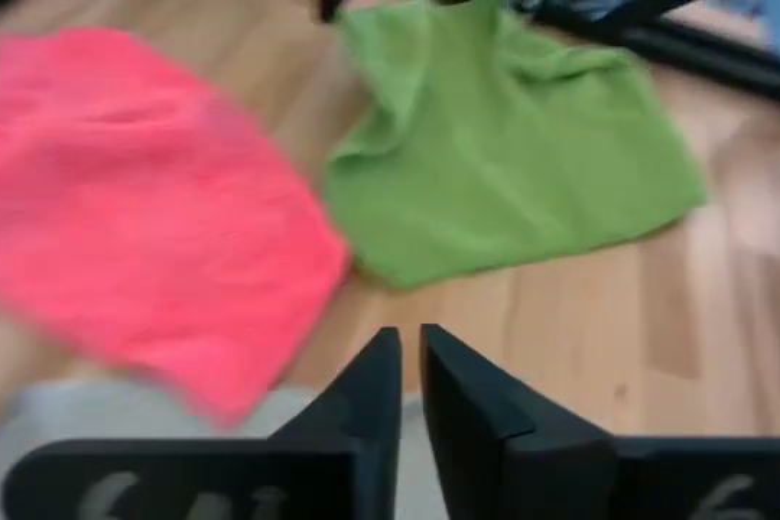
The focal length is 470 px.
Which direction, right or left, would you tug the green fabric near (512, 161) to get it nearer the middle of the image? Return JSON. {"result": "left"}
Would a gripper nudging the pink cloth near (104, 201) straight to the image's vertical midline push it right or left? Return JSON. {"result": "right"}
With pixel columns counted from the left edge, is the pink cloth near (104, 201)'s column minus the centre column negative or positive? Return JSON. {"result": "negative"}
